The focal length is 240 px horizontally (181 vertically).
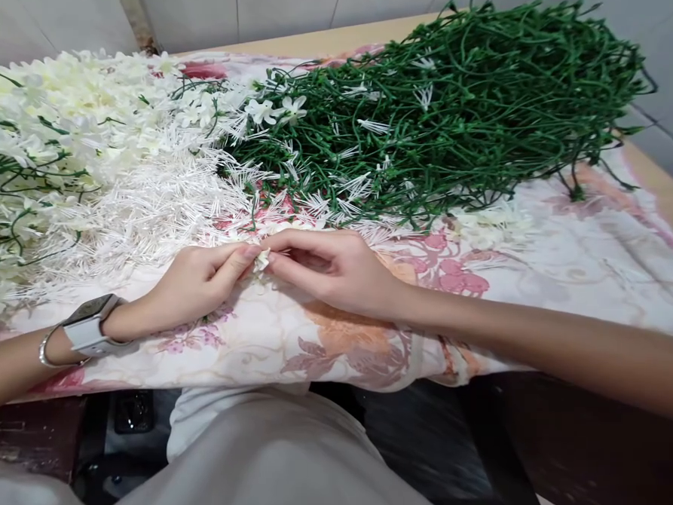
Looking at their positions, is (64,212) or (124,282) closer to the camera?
(64,212)

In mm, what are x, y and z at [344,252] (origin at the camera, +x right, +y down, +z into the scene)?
(4, 0, 168)

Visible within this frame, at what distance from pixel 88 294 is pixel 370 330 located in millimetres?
259

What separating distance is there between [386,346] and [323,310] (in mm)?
56

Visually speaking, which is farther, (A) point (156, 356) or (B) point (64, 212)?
(A) point (156, 356)

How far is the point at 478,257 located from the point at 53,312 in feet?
1.307

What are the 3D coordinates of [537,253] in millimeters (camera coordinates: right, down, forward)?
(156, 0, 305)

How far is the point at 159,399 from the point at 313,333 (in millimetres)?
517

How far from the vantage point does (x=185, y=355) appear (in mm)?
168

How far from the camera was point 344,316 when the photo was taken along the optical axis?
0.225 meters

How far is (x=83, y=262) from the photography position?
0.148m

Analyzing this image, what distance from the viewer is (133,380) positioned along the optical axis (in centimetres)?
14.8

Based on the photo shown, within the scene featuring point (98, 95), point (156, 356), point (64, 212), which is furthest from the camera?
point (98, 95)

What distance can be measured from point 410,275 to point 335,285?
0.105 m

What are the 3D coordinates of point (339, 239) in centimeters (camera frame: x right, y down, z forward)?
(0.1, -1.1, 16.8)

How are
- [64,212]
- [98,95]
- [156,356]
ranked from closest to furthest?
[64,212] → [156,356] → [98,95]

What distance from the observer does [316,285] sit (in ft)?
0.543

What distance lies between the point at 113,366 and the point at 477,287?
1.061 feet

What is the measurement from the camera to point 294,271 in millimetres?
168

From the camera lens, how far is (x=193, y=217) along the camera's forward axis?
0.637 ft

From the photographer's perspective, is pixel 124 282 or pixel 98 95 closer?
pixel 124 282

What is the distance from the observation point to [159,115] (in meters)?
0.192

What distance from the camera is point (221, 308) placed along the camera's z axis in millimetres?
192
